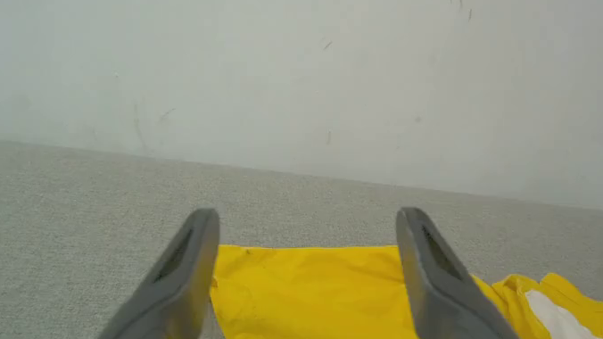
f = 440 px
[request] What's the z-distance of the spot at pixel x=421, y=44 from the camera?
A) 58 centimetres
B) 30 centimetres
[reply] A
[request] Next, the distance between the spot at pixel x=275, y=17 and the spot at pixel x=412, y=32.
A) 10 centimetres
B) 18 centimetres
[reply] B
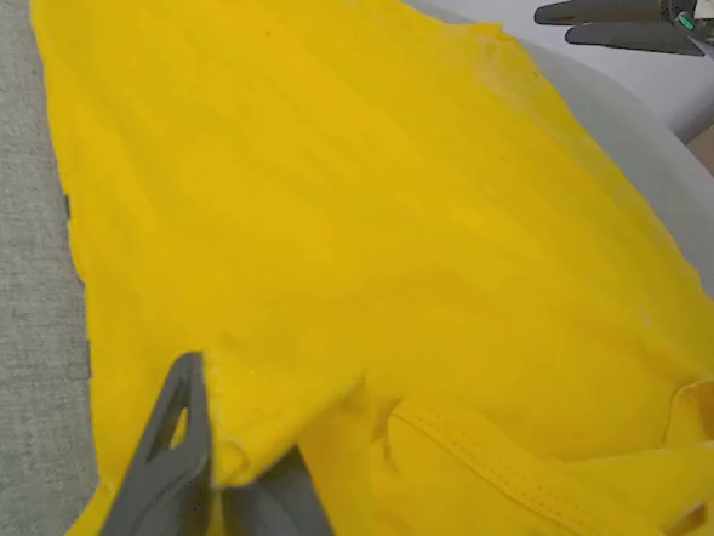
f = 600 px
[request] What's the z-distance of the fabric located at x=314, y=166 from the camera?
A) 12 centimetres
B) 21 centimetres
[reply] B
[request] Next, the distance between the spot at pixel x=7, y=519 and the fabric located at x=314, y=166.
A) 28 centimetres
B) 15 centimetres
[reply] B
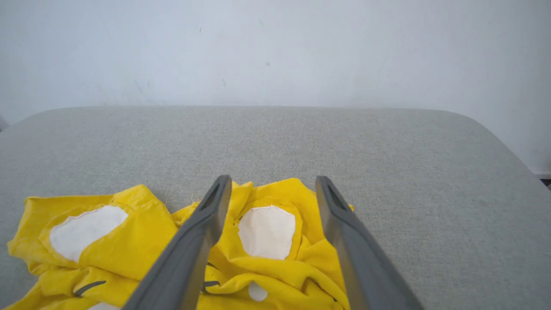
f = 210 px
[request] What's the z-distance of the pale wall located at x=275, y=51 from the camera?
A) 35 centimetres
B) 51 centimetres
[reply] B
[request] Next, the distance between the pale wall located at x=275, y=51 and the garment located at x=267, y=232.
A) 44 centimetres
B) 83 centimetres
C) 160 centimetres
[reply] A
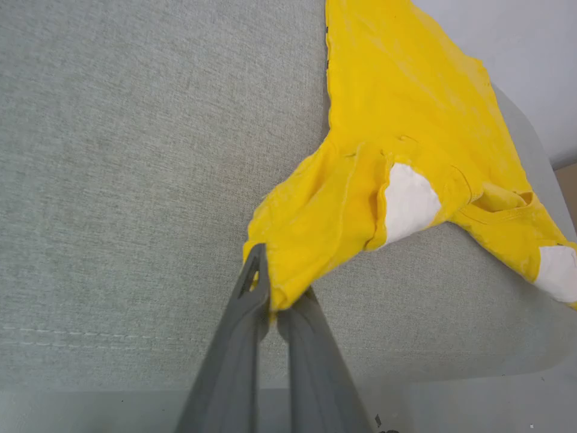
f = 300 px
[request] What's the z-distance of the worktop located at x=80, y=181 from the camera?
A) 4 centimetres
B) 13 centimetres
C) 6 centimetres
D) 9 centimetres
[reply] B
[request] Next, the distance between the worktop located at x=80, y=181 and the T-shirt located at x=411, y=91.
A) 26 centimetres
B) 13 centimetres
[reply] A
